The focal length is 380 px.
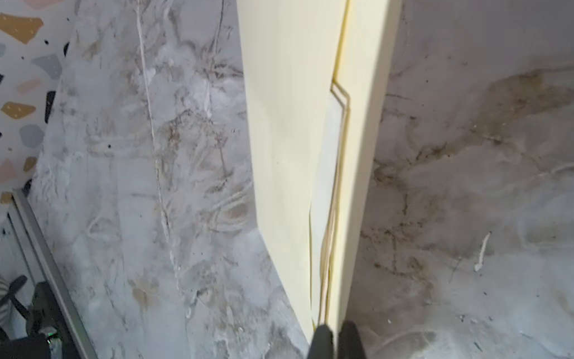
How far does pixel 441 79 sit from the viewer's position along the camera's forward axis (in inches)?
7.55

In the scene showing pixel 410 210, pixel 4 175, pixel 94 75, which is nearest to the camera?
pixel 410 210

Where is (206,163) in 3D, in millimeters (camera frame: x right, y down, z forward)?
(-67, -15, 336)

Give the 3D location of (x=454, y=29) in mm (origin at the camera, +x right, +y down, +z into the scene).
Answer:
(91, -76, 187)

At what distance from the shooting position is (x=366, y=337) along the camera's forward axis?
0.729 ft

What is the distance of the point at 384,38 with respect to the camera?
0.07m

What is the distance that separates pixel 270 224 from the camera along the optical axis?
23.8cm

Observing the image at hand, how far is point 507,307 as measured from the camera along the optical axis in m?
0.17

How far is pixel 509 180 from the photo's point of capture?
169mm

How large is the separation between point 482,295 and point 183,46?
12.74 inches

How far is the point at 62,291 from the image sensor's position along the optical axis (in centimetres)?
52.2

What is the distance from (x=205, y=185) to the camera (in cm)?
33.6

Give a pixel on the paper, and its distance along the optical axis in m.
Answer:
[336,333], 0.092 m

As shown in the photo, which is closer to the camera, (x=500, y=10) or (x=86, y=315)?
(x=500, y=10)

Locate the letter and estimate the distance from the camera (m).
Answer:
(332,156), 0.106 m

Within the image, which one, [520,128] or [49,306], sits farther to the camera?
[49,306]

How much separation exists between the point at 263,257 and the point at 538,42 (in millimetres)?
215

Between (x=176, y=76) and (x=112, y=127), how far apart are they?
0.14 m

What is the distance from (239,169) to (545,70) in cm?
21.9
